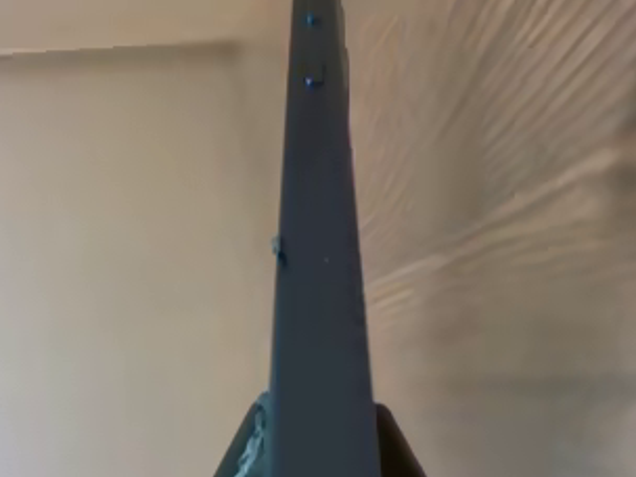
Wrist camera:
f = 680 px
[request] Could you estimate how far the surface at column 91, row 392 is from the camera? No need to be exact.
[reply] 0.88 meters
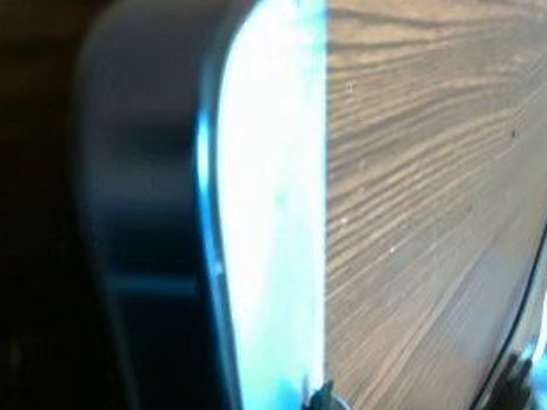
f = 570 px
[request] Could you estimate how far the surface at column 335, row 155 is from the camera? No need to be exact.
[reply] 0.13 meters
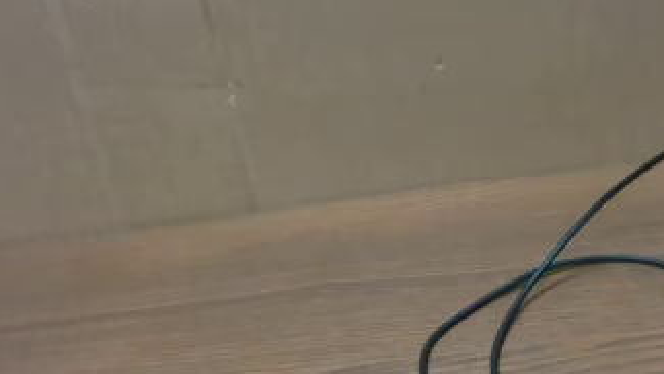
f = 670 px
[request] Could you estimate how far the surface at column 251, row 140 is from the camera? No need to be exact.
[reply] 0.64 meters
